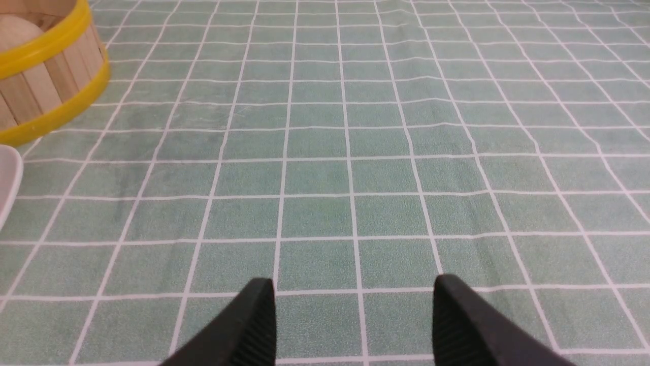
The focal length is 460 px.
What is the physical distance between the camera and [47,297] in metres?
0.255

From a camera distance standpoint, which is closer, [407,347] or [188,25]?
[407,347]

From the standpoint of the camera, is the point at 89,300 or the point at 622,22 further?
the point at 622,22

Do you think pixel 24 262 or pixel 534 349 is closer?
pixel 534 349

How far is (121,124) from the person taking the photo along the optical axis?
37.6 centimetres

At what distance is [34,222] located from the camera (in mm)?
295

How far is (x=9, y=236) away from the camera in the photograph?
28.6cm

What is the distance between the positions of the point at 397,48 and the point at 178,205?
28.9 cm

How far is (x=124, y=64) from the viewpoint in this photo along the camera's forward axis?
449 millimetres

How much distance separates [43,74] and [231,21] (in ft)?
0.750

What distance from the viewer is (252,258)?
276 mm

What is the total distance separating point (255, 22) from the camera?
525 millimetres

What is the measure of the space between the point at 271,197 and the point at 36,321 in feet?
0.488

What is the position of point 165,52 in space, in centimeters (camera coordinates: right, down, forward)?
(-17.2, -14.0, 46.9)

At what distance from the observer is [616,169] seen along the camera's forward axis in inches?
13.34

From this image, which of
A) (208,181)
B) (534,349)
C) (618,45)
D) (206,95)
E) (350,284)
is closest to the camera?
(534,349)

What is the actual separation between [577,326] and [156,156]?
11.70 inches

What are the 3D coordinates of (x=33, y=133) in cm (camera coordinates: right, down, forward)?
(-23.3, -4.5, 35.8)

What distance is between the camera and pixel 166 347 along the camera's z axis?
23.4 cm

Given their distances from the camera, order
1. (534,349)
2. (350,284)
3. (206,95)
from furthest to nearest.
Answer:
1. (206,95)
2. (350,284)
3. (534,349)

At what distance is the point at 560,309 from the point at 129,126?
333 mm

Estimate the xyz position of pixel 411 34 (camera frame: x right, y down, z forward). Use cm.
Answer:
(8.3, -17.0, 50.3)

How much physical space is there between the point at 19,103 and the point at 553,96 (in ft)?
1.425
